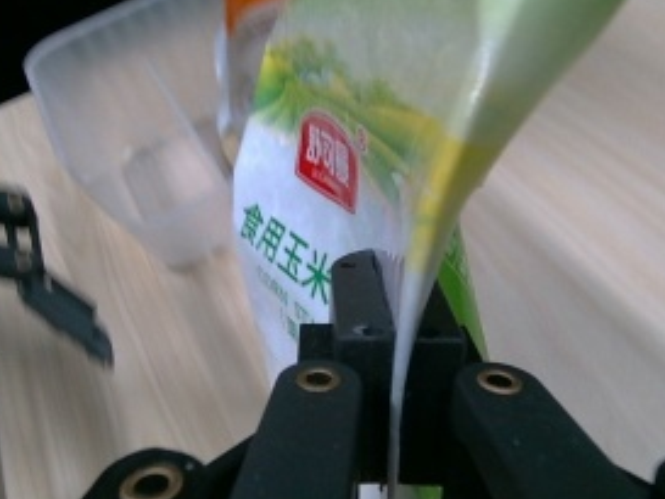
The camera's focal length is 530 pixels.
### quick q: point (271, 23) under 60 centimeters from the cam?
yes

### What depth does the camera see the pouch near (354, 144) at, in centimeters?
That's 11.6 centimeters.

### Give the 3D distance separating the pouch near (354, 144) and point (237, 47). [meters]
About 0.194 meters apart.

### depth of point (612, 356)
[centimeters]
Depth: 24.1 centimeters.

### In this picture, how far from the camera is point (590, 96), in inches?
Close to 13.7 inches.

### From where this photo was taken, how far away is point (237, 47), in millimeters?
281 millimeters, roughly.

